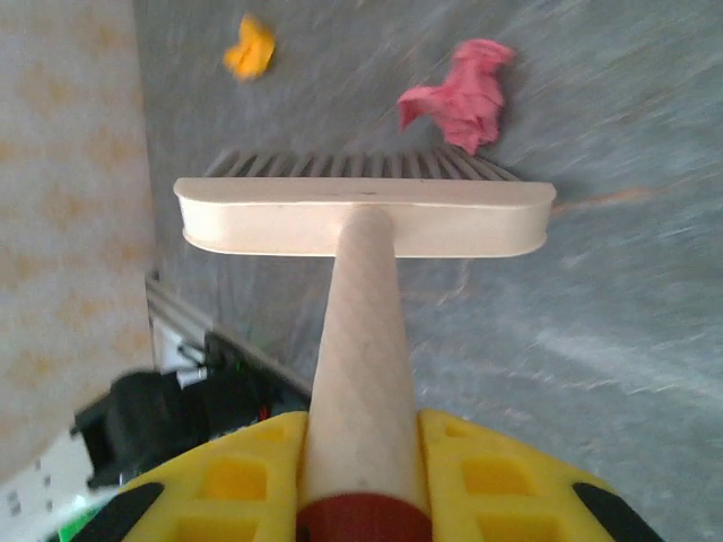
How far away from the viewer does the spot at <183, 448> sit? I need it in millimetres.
It's about 367 millimetres away.
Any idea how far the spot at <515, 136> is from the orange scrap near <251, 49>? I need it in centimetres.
They're about 22.8 centimetres apart.
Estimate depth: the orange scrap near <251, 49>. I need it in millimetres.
The orange scrap near <251, 49> sits about 337 millimetres away.
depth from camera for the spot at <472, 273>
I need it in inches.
Depth: 9.6 inches.
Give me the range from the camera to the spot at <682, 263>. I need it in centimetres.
17.3 centimetres from the camera.
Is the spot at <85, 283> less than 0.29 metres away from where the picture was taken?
no
